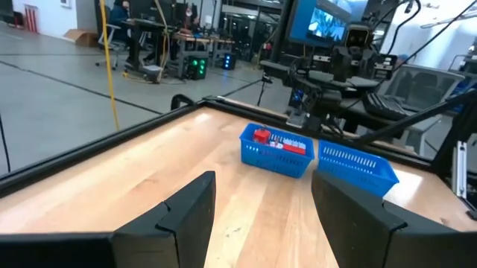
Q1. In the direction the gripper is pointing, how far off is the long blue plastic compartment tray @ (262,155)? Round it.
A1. 14 inches

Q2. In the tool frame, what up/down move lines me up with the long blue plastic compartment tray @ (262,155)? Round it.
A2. down 6 inches

